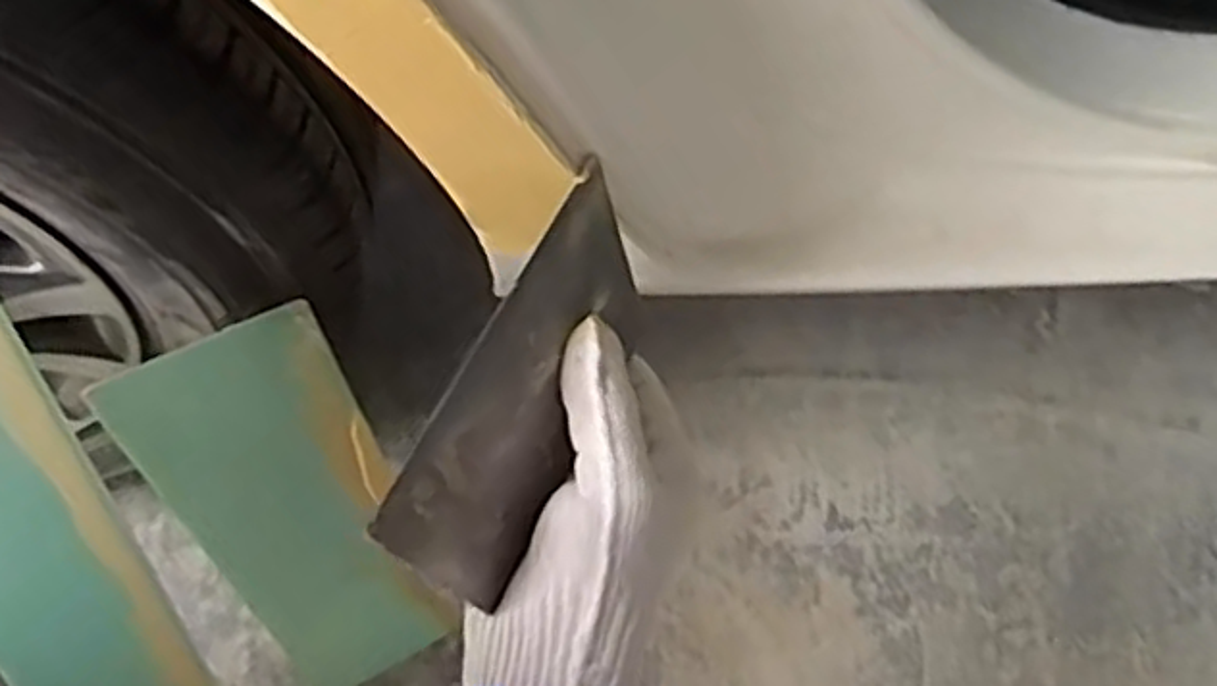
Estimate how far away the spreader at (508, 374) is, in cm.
37.5
